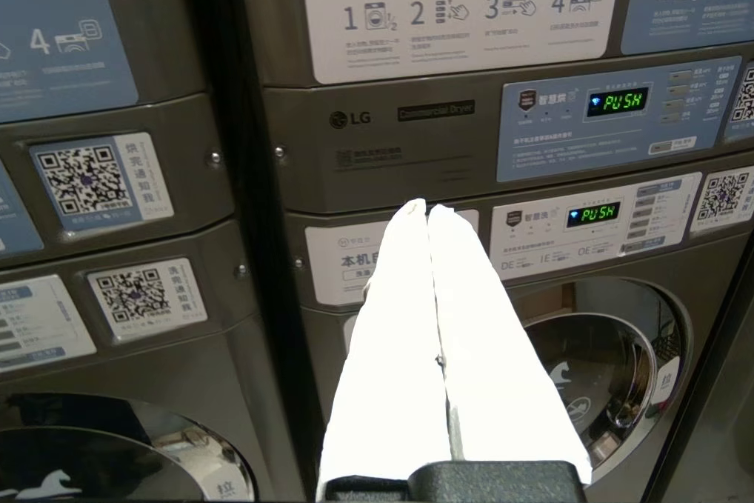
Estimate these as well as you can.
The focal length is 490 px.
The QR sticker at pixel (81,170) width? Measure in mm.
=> 63 millimetres
